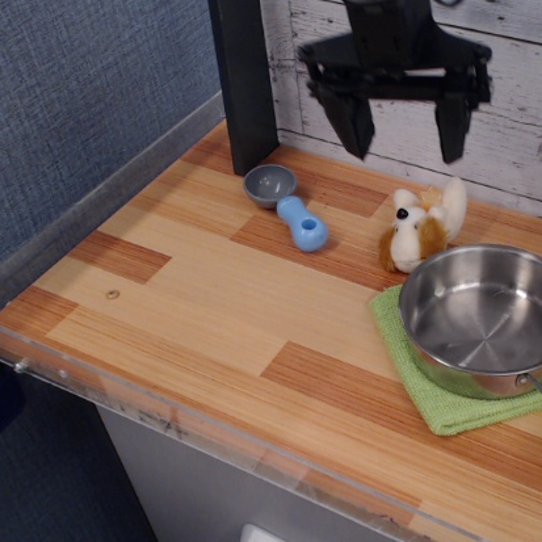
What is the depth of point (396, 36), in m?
0.384
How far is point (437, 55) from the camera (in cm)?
40.0
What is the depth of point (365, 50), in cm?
39.6
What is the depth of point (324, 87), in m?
0.424
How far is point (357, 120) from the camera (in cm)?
44.7
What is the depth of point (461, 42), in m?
0.402
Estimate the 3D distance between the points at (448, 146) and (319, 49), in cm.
8.5
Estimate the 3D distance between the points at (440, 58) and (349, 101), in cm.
5.7
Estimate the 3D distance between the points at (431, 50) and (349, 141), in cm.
7.3
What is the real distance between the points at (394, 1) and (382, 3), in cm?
0.6
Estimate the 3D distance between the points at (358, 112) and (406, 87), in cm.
4.0
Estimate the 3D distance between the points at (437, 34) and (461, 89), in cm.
3.2
